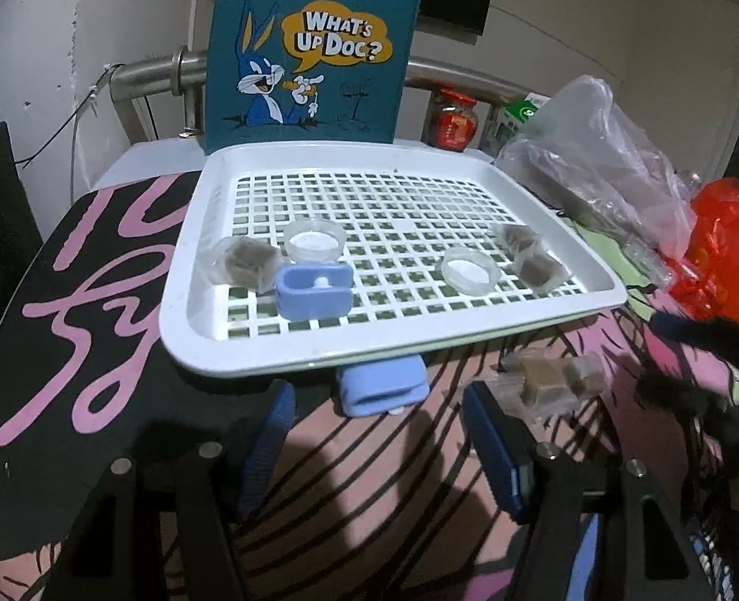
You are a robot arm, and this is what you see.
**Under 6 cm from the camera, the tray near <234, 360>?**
No

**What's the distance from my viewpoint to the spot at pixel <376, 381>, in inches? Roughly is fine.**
Close to 5 in.

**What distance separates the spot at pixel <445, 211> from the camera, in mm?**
Its depth is about 286 mm.

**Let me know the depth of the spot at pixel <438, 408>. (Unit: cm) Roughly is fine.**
Its depth is about 16 cm.

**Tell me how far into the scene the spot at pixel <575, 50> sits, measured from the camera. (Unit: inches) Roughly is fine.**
51 in from the camera.

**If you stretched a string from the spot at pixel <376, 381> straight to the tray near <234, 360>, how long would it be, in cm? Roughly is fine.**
Estimated: 6 cm.

